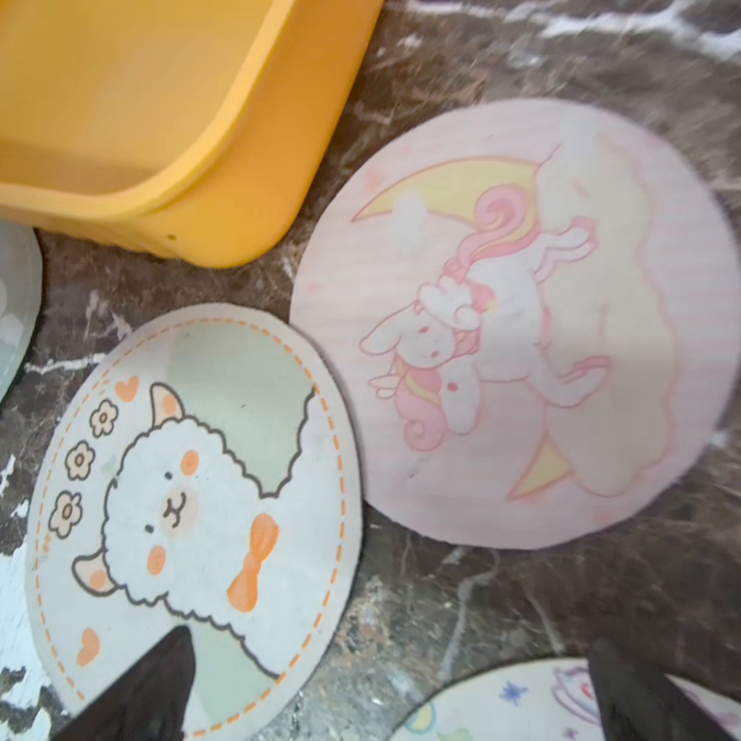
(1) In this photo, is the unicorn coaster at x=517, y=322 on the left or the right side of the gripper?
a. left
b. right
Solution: b.
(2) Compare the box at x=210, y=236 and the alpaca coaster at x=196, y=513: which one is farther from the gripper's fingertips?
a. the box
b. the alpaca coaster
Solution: a.
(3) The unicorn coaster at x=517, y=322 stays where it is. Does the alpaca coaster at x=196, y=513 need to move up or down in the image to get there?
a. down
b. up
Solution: b.
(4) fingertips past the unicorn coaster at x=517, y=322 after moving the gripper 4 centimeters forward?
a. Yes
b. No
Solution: b.
